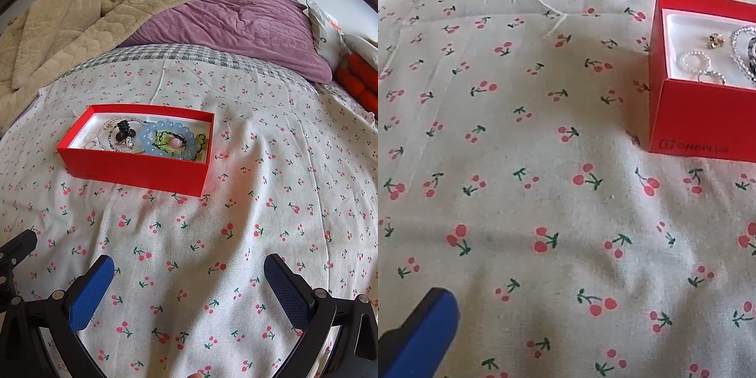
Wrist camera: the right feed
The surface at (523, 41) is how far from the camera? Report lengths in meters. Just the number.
0.26

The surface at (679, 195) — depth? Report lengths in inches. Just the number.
7

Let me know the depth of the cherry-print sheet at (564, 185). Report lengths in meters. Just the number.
0.19

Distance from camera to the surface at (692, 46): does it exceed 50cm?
Nope.

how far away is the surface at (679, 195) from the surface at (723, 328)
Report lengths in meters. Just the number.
0.08

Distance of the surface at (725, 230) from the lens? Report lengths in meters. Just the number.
0.18

